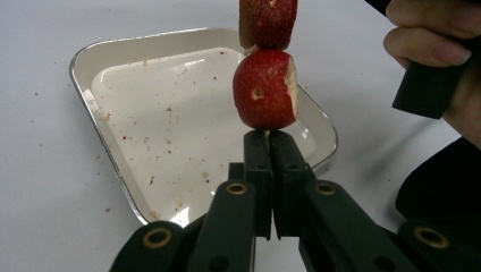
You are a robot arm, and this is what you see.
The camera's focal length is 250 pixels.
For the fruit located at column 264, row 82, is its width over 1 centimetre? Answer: Yes
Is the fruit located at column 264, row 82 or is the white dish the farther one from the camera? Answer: The white dish
